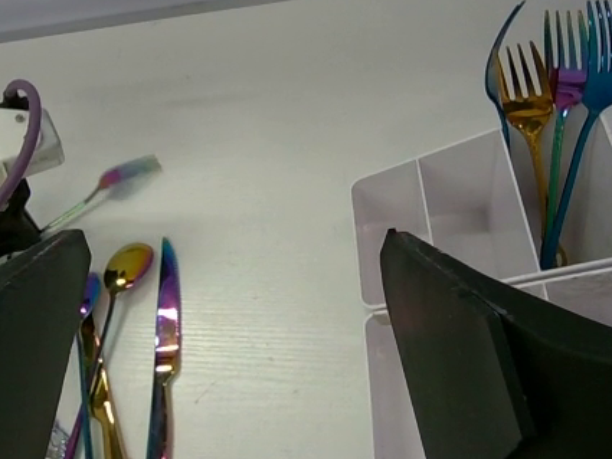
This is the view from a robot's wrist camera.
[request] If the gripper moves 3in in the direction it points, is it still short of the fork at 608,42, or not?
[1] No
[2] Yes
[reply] [2] Yes
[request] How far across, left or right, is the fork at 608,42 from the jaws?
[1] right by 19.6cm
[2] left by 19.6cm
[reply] [1] right by 19.6cm
